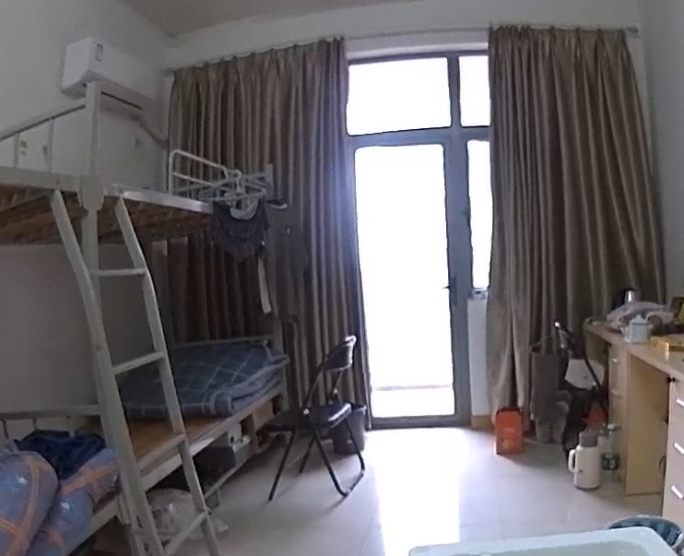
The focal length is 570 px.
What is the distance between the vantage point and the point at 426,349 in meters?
3.799

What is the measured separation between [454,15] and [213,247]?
2271 mm

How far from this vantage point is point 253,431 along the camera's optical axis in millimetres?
3226

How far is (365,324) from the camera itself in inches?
149.03

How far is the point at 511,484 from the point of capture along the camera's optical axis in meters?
2.580

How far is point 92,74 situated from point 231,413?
2.106 m

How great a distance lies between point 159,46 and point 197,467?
3011 millimetres

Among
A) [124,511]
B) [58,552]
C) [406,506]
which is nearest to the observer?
[58,552]

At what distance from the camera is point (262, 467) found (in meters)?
3.212

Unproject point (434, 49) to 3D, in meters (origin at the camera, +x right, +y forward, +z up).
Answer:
(0.550, 3.723, 1.619)

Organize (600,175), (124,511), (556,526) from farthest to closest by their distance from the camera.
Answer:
1. (600,175)
2. (556,526)
3. (124,511)

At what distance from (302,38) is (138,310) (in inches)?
84.45

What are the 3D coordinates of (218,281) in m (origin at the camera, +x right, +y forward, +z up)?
(-0.855, 3.902, 0.001)

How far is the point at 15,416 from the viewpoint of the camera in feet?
6.166

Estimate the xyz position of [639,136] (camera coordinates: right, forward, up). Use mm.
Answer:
(1848, 3289, 1025)

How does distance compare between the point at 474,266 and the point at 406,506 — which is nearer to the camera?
the point at 406,506

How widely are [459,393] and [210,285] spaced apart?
187.7 centimetres

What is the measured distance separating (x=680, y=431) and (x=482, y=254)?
2.188m

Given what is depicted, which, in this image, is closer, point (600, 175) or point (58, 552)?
point (58, 552)

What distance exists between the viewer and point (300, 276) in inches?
145.89

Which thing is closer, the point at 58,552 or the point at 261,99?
the point at 58,552

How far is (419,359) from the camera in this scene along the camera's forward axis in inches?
149.96

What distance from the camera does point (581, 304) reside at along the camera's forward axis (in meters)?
3.368
